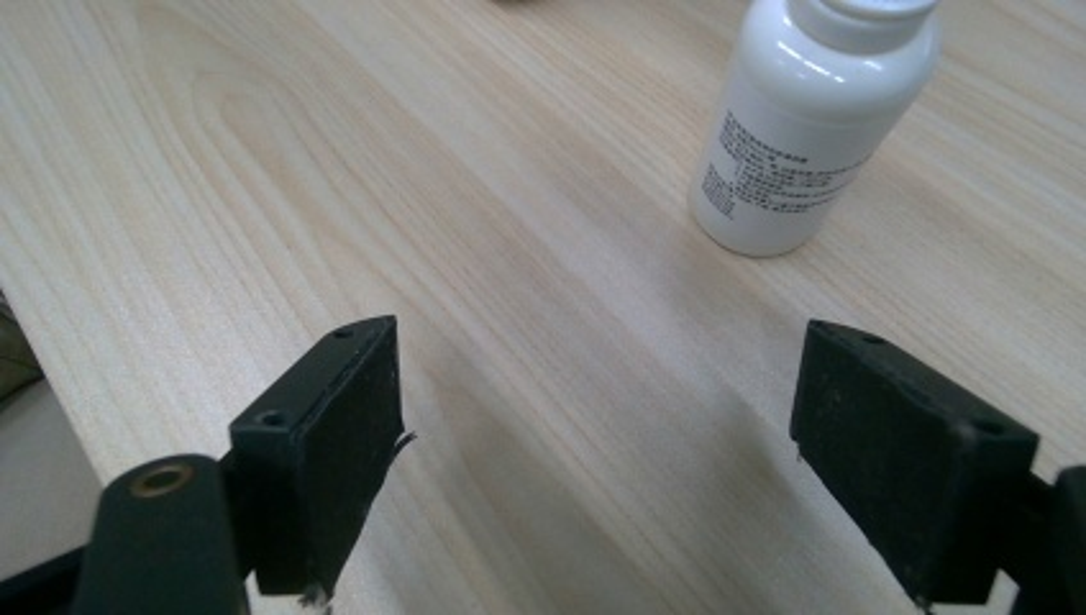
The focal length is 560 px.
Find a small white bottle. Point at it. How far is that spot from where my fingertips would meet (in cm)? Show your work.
Where the fingertips would meet: at (585, 349), depth ≈ 11.2 cm
Small white bottle: at (831, 57), depth ≈ 8.3 cm
Ahead = object depth − fingertip depth = 8.3 − 11.2 = -2.9 cm
Right of the fingertips ≈ 3.4 cm
Down from the fingertips ≈ -4.6 cm
Total distance = √(ahead² + right² + down²) = √((-2.9)² + 3.4² + (-4.6)²) = 6.4 cm
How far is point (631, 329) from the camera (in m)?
0.12
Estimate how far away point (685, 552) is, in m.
0.11
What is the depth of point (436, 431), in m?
0.12
